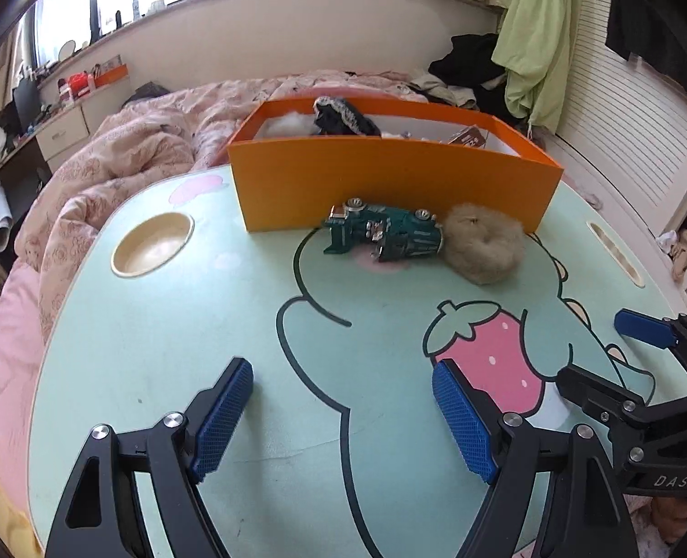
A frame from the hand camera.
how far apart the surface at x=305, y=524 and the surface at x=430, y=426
approximately 0.067 m
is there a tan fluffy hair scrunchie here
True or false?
true
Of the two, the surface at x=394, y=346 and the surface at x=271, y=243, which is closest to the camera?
the surface at x=394, y=346
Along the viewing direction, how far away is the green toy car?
approximately 0.155 m
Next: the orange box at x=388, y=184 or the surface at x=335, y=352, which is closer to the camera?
the surface at x=335, y=352
